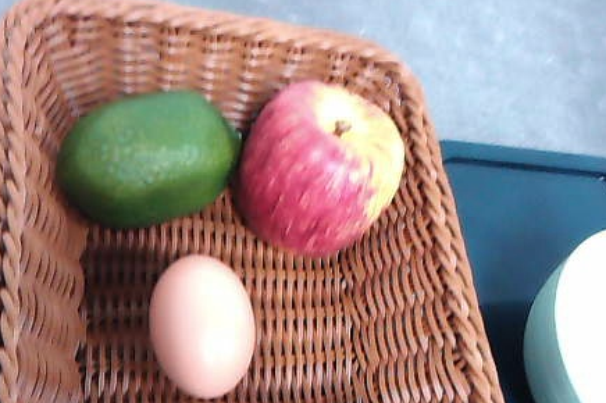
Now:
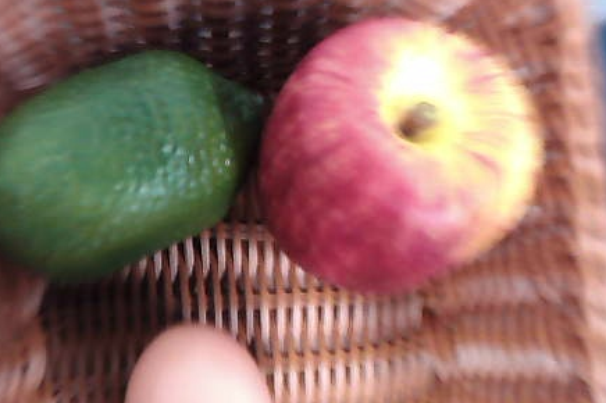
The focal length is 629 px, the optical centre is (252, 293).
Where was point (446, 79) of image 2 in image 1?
[355, 110]
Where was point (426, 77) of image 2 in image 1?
[344, 107]
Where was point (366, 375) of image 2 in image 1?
[308, 327]
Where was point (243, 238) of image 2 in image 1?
[222, 231]
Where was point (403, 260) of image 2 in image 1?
[338, 200]
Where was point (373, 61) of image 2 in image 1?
[311, 95]
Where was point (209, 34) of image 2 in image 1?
hidden
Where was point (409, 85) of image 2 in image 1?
[336, 108]
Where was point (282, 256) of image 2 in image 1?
[249, 244]
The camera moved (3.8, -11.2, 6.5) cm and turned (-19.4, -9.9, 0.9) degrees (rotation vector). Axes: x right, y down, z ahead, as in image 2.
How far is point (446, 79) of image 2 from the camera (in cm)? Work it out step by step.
Same point in image 1: (355, 110)
Lens distortion: small
Without the rotation = (355, 110) rotated by (19.4, 9.9, -0.9) degrees = (498, -179)
Shift in y = -179 − 79 = -258 px
Pixels from centre = -179 − 293 = -472 px
Depth = (focal length × move down − pixels from centre × move ahead) ÷ shift = (629 × (-11.2) − (-472) × 6.5) ÷ (-258) = (-7044.8 − (-3068)) ÷ (-258) = -3976.8 ÷ (-258) = 15.4 cm
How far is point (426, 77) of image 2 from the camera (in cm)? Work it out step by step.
Same point in image 1: (344, 107)
Lens distortion: small
Without the rotation = (344, 107) rotated by (19.4, 9.9, -0.9) degrees = (484, -182)
Shift in y = -182 − 77 = -259 px
Pixels from centre = -182 − 293 = -475 px
Depth = (focal length × move down − pixels from centre × move ahead) ÷ shift = (629 × (-11.2) − (-475) × 6.5) ÷ (-259) = (-7044.8 − (-3087.5)) ÷ (-259) = -3957.3 ÷ (-259) = 15.3 cm
